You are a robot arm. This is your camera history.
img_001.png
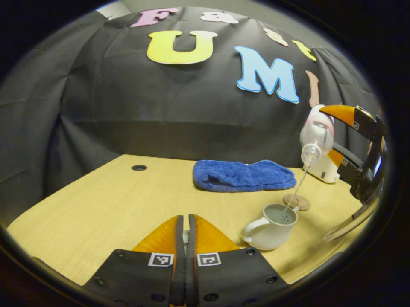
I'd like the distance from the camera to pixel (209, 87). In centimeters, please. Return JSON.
{"answer_cm": 54.7}
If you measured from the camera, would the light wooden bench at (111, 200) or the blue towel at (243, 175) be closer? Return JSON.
{"answer": "light wooden bench"}
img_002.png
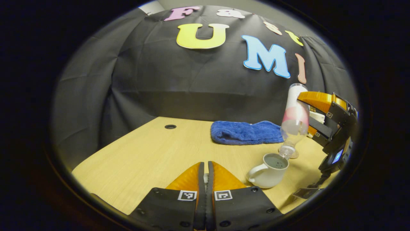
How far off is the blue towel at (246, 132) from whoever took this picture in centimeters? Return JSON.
{"answer_cm": 40.5}
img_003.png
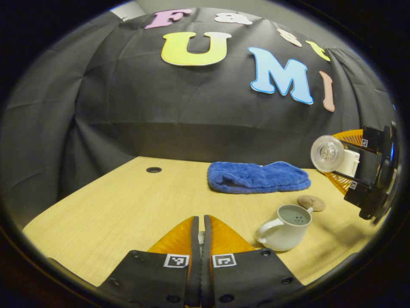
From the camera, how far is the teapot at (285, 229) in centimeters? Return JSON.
{"answer_cm": 13.9}
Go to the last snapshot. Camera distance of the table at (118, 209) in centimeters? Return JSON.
{"answer_cm": 23.2}
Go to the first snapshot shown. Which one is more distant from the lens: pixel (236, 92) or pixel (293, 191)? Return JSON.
{"answer": "pixel (236, 92)"}
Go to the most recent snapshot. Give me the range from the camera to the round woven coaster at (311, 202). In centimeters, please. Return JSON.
{"answer_cm": 28.5}
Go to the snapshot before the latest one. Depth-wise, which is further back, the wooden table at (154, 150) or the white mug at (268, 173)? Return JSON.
{"answer": "wooden table"}
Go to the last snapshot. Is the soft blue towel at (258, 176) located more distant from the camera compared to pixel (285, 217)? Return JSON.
{"answer": true}
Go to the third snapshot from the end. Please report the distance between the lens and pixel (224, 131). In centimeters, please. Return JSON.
{"answer_cm": 60.3}
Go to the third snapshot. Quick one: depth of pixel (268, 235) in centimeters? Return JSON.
{"answer_cm": 15.4}
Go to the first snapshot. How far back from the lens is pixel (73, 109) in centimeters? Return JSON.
{"answer_cm": 41.5}
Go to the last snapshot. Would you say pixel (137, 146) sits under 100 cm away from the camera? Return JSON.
{"answer": true}
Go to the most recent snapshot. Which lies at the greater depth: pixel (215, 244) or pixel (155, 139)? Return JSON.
{"answer": "pixel (155, 139)"}
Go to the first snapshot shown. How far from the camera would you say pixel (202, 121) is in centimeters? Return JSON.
{"answer_cm": 58.0}
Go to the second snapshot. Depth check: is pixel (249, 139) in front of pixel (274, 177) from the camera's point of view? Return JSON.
{"answer": false}
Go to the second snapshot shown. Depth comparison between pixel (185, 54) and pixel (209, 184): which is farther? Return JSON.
{"answer": "pixel (185, 54)"}
